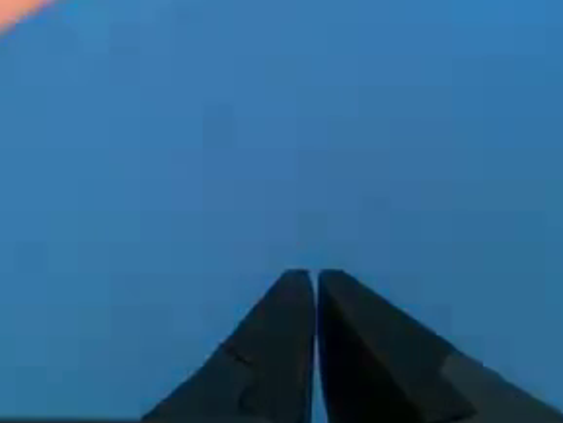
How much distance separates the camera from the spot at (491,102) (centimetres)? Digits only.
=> 17.3
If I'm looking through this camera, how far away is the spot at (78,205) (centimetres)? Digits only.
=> 16.8
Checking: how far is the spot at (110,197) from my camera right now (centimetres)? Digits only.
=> 16.9
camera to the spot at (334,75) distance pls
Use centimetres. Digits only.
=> 17.5
